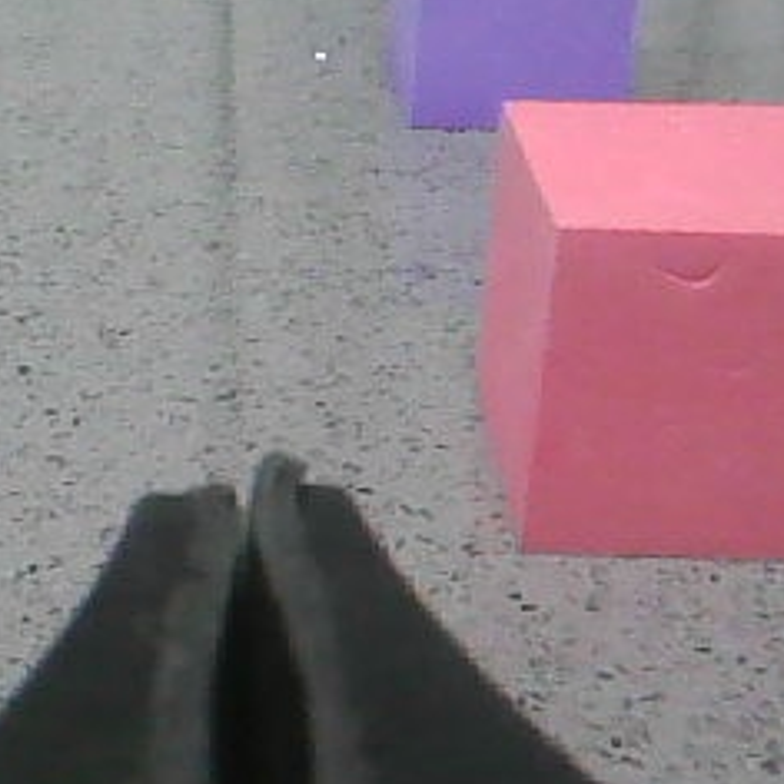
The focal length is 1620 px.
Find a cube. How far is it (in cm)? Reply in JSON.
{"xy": [712, 274], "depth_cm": 25.1}
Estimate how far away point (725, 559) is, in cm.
27.1
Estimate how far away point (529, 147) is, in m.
0.280
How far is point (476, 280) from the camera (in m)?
0.369
